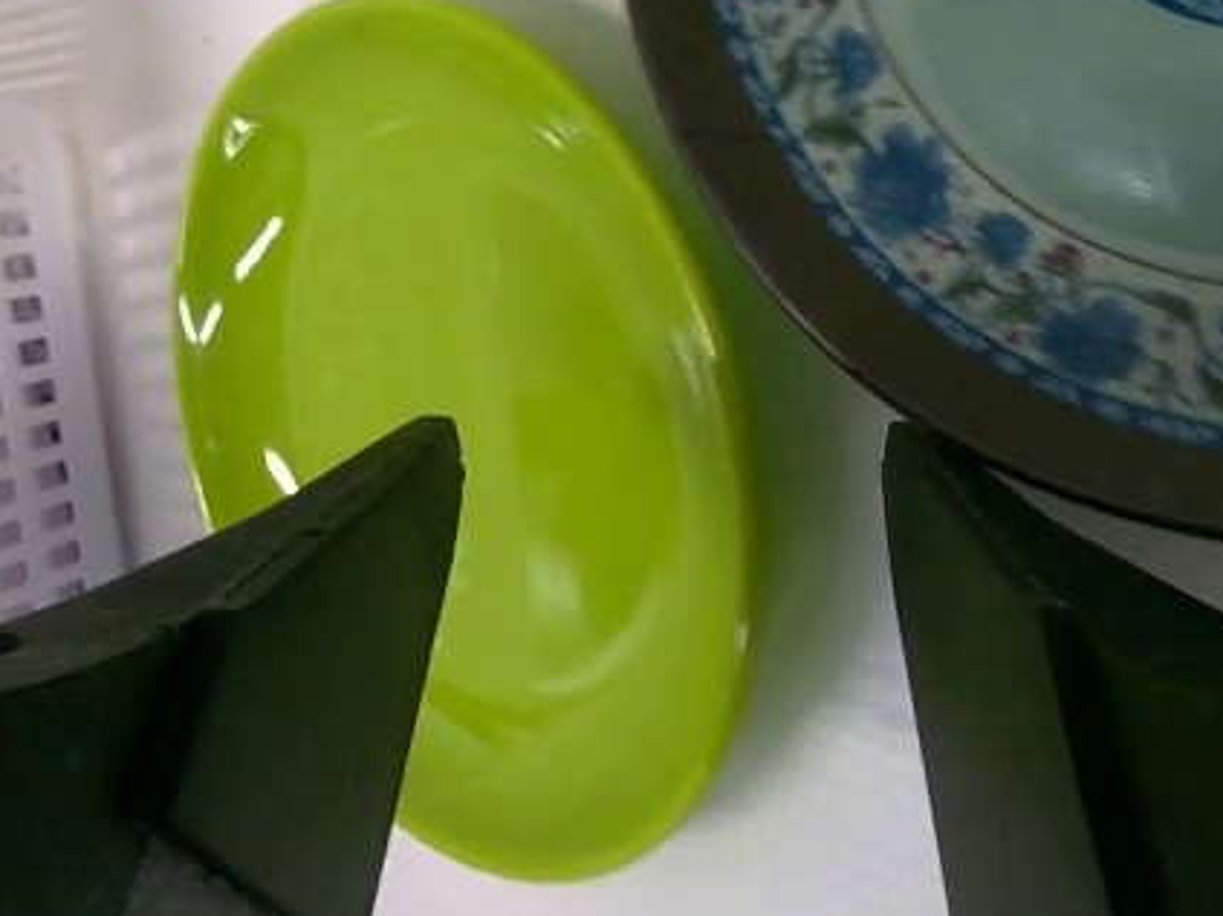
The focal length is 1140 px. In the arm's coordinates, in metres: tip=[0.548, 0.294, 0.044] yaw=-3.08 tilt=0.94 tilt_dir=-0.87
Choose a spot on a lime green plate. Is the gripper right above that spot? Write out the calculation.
Lime green plate: at (429, 235)
Going straight down, the gripper lands at: (710, 433)
Offset right in the picture ≈ -0.069 m
Offset up in the picture ≈ 0.021 m
Picture right, in the arm's axes = (cos(yaw), sin(yaw)) = (cos(-3.08), sin(-3.08)) = (-0.998, -0.062)
Picture up, in the arm's axes = (-sin(yaw), cos(yaw)) = (0.062, -0.998)
Move = offset right × picture right + offset up × picture up = -0.069 × (-0.998, -0.062) + 0.021 × (0.062, -0.998) = (0.070, -0.017) m
Target = tip + move = (0.548, 0.294) + (0.070, -0.017) = (0.618, 0.277) m
Length of the move = √(0.070² + (-0.017)²) = 0.072 m
Lined up (within 0.02 m)? 0.072 ≥ 0.02, so no
